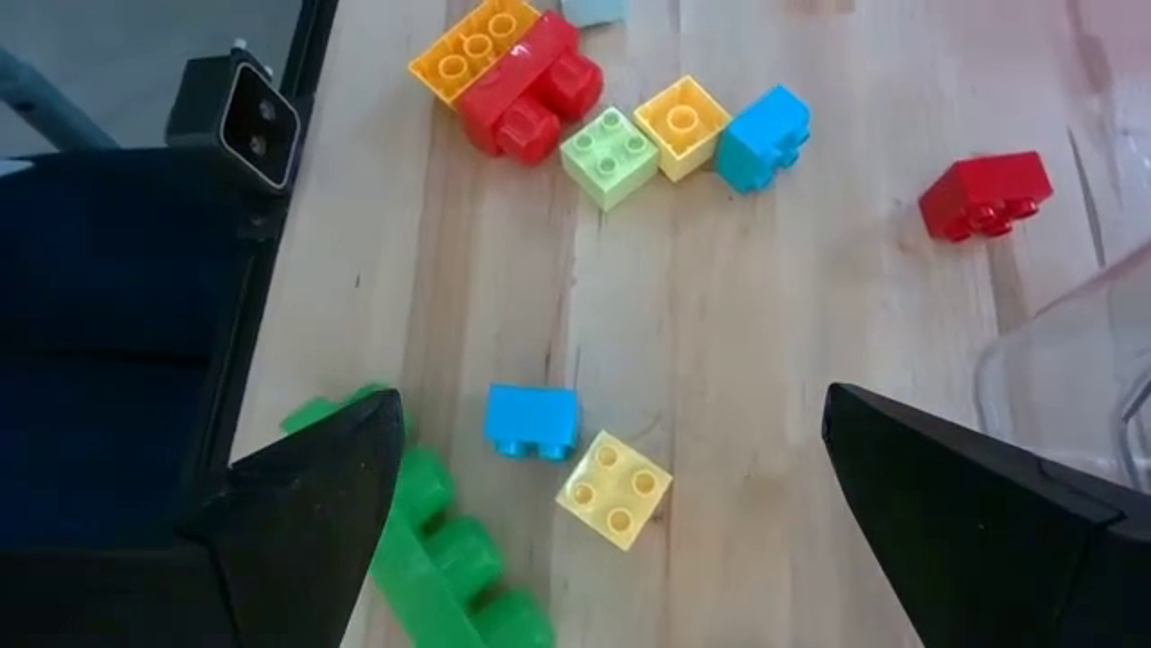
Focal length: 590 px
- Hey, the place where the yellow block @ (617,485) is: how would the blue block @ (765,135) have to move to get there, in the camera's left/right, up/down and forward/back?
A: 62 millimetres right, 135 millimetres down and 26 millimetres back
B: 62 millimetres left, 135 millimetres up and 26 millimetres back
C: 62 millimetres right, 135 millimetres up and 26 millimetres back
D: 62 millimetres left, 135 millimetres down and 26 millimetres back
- D: 62 millimetres left, 135 millimetres down and 26 millimetres back
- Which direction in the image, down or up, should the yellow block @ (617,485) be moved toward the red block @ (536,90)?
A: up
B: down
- A: up
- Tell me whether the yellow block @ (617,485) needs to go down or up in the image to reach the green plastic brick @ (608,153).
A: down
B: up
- B: up
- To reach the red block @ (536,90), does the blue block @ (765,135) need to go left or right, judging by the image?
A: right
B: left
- B: left
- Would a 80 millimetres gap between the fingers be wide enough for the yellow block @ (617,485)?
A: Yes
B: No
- A: Yes
